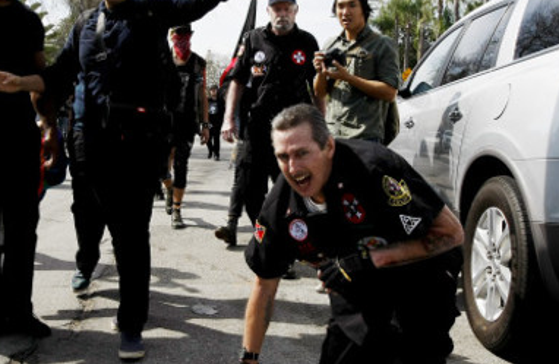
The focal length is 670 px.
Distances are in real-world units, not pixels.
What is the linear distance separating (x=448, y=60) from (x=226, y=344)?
2.38m

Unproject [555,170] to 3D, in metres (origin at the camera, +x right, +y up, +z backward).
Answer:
(1.04, 0.05, -2.68)

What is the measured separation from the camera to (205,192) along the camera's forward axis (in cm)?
937

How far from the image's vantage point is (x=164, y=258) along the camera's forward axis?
5234 millimetres

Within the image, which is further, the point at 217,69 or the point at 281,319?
the point at 217,69

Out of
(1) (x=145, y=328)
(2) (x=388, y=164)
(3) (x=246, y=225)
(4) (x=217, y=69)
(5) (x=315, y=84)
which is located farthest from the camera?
(4) (x=217, y=69)

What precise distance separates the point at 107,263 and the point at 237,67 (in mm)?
1740

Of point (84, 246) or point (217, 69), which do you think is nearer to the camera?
point (84, 246)

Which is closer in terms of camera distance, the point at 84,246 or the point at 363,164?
the point at 363,164

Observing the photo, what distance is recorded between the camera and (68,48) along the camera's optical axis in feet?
11.3

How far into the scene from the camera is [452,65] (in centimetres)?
436

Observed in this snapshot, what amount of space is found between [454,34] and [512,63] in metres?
1.48

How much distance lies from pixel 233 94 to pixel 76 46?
1.65 m

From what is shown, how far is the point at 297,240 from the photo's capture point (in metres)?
2.65

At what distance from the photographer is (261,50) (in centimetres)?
471

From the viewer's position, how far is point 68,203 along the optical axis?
8021mm

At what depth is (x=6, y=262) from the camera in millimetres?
3342

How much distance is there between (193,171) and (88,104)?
30.1ft

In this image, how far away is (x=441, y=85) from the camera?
14.4ft

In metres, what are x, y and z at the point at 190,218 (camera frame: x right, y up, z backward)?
(-0.95, -0.39, -7.13)

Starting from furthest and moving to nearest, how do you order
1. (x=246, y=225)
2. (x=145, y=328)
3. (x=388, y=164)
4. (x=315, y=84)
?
(x=246, y=225), (x=315, y=84), (x=145, y=328), (x=388, y=164)

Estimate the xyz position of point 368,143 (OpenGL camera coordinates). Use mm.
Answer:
(346, 152, -2704)

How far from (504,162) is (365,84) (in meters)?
1.31
